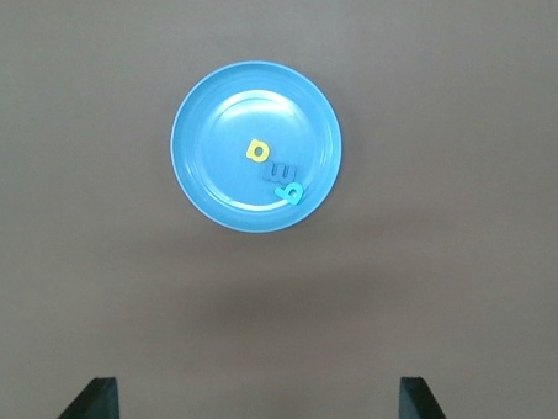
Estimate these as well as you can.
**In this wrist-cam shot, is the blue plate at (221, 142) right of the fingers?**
no

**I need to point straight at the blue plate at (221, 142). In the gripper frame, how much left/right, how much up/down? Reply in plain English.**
Aligning the claw with the blue plate at (221, 142) in the gripper's frame takes 7.3 cm left and 10.4 cm up.

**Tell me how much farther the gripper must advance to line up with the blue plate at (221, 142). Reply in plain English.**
To be level with the blue plate at (221, 142), the gripper must still advance 41.5 cm.

